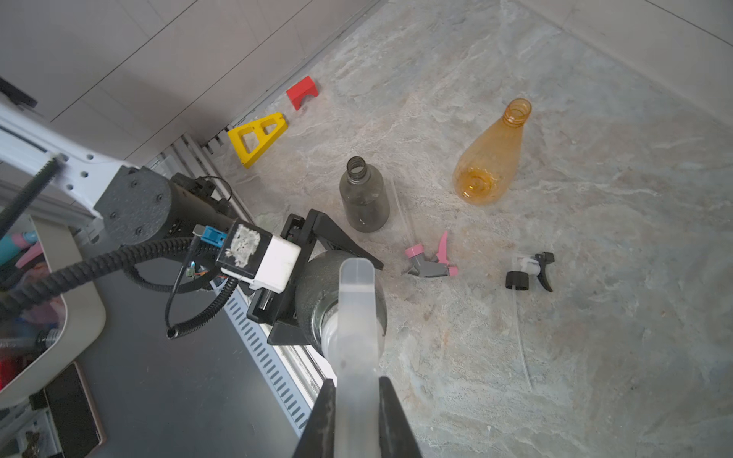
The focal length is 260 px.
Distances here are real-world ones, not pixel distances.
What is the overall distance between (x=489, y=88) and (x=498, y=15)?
176 mm

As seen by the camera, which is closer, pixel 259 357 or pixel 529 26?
pixel 259 357

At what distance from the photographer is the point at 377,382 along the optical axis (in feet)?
0.270

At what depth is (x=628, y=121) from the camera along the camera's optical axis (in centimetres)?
45.7

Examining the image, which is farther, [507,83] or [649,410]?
[507,83]

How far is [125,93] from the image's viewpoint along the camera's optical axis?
49.3 cm

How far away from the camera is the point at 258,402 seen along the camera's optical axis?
0.436 metres

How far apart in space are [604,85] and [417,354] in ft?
1.892

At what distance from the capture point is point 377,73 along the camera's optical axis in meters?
0.569

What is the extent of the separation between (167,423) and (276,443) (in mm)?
206

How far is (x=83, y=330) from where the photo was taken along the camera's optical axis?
481 millimetres

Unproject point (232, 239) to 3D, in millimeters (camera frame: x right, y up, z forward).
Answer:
(-78, 2, 164)

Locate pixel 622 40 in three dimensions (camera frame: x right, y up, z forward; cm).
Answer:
(49.9, 35.4, 48.1)

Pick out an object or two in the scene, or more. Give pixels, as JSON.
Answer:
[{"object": "white nozzle", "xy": [357, 317]}]

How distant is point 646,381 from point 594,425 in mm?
96

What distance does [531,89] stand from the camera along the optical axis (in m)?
0.502

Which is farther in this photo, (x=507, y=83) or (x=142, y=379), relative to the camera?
(x=507, y=83)

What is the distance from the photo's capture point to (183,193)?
228mm
